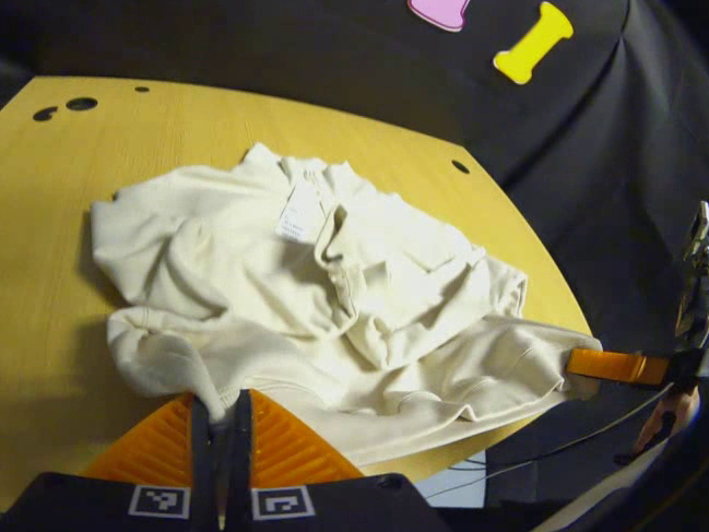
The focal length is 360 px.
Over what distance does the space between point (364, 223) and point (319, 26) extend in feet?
1.239

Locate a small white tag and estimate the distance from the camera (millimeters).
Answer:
(302, 213), 431 millimeters

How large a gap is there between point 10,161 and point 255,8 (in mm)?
453

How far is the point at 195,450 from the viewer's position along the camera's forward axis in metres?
0.084

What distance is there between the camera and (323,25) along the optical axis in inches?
17.67

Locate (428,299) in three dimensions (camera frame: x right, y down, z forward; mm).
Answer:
(90, 45, 407)

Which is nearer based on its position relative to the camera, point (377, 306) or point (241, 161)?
point (377, 306)

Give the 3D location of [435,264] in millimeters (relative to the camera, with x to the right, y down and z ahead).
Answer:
(115, 0, 483)

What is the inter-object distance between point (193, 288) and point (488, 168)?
3.221ft

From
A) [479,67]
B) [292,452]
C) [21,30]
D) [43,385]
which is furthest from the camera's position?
[479,67]

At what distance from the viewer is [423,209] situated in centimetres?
60.2

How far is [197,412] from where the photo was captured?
107 millimetres

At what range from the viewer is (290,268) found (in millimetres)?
345

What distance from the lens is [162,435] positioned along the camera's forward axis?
0.294 ft

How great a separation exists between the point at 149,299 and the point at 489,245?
23.18 inches

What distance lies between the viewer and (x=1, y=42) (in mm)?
222

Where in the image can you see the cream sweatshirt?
(293,300)

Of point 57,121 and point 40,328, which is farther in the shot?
point 57,121

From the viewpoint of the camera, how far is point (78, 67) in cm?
37.3
